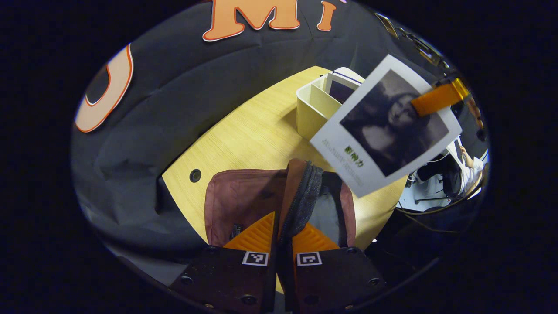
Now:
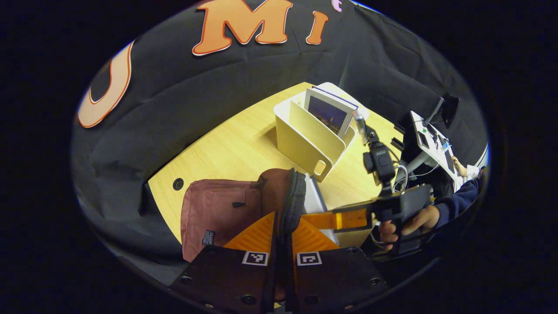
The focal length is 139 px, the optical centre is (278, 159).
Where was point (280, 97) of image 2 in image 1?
[293, 81]
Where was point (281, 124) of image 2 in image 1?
[304, 108]
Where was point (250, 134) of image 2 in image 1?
[267, 119]
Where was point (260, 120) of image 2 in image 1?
[275, 104]
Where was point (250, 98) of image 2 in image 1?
[263, 82]
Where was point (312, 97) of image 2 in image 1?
[334, 81]
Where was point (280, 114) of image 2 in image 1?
[303, 98]
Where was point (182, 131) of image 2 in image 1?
[196, 120]
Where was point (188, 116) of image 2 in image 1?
[201, 104]
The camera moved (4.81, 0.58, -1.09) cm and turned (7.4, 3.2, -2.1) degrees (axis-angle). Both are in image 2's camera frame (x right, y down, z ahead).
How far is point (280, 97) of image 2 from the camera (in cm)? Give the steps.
Same point in image 1: (293, 81)
Lens distortion: too large to triangulate
Depth ≈ 71.1 cm
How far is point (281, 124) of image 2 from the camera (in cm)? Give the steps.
Same point in image 1: (304, 108)
Lens distortion: too large to triangulate
Depth ≈ 37.1 cm
